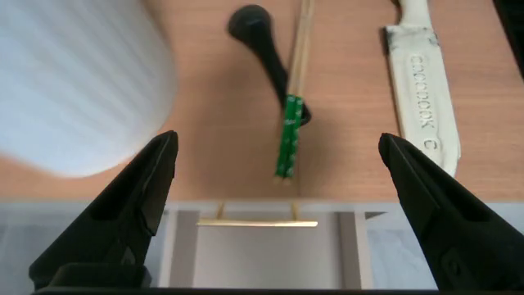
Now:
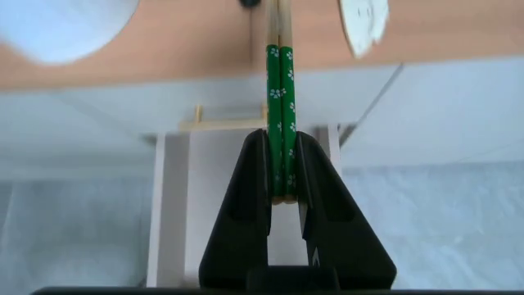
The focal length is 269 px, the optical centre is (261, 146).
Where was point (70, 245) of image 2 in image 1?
out of view
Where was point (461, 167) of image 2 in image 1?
hidden
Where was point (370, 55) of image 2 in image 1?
hidden
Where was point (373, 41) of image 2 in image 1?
hidden
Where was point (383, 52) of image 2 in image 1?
hidden
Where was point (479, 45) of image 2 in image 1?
out of view
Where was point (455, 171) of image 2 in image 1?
hidden
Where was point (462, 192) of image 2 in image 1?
hidden
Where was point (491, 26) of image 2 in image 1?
out of view
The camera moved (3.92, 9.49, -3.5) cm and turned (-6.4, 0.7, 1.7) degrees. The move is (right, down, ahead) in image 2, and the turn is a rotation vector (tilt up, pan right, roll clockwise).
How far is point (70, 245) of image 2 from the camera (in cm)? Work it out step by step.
Match in image 1: out of view, so can't triangulate
Estimated depth ≈ 97.7 cm
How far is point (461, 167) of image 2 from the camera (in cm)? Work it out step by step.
Match in image 1: hidden, so can't triangulate
Estimated depth ≈ 91.0 cm
